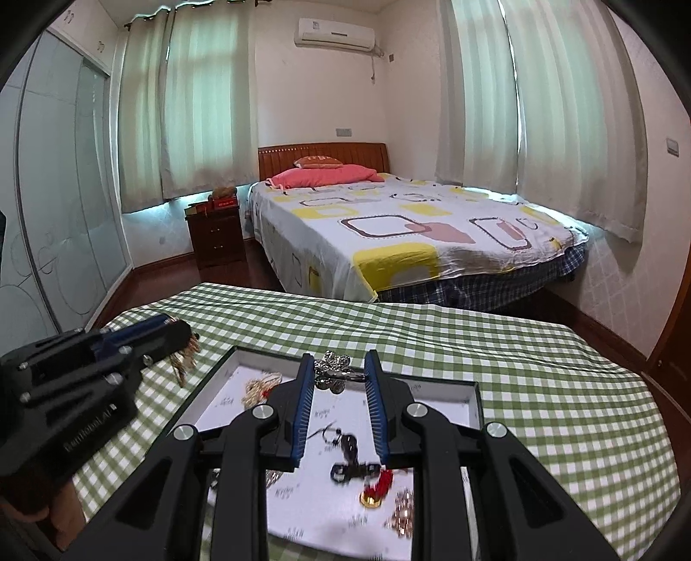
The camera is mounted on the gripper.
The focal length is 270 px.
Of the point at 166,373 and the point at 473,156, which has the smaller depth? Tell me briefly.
Going with the point at 166,373.
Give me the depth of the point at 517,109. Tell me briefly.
1.06 m.
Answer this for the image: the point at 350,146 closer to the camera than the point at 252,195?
nope
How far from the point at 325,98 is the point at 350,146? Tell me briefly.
approx 0.59 m
